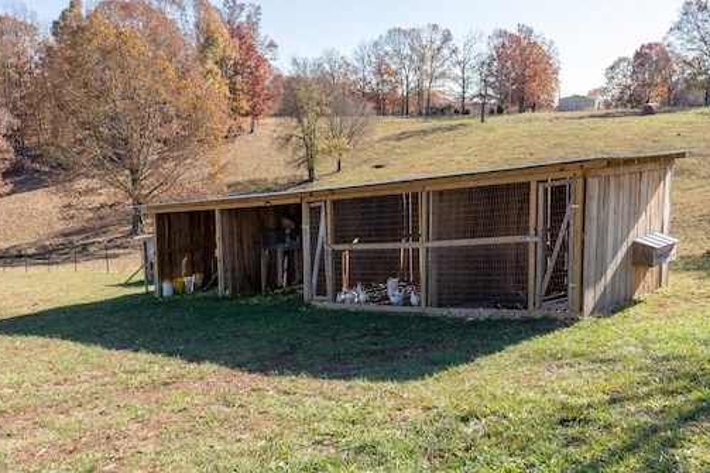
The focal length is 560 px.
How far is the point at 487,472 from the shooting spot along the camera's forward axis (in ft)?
10.5

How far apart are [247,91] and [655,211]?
39344 mm

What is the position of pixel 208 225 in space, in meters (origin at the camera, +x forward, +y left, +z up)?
(14.98, 3.87, 0.30)

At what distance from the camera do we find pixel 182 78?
25915 mm

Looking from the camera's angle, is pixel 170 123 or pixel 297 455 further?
pixel 170 123

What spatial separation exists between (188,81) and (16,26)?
74.9ft

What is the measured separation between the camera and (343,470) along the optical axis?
137 inches

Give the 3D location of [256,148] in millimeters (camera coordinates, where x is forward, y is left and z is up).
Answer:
(42436, 7413, 6615)

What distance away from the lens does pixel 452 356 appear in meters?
6.24

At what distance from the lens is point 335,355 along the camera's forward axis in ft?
23.0

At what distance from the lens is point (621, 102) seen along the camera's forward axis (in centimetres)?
5659

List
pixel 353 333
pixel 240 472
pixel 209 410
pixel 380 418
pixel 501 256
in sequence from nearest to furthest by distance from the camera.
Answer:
pixel 240 472
pixel 380 418
pixel 209 410
pixel 353 333
pixel 501 256

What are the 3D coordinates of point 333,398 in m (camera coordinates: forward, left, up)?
(5.09, 0.19, -1.48)

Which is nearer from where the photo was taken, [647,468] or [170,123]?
[647,468]

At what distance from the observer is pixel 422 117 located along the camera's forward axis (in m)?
52.6

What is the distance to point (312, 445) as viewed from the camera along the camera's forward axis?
13.2ft

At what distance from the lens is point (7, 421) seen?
5.41 metres

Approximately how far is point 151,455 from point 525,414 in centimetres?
276

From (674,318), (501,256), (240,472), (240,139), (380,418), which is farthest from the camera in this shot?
(240,139)

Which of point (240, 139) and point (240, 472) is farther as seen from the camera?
point (240, 139)

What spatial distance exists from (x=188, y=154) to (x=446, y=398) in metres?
22.4

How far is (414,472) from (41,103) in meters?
26.1

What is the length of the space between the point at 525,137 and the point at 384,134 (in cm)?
1156
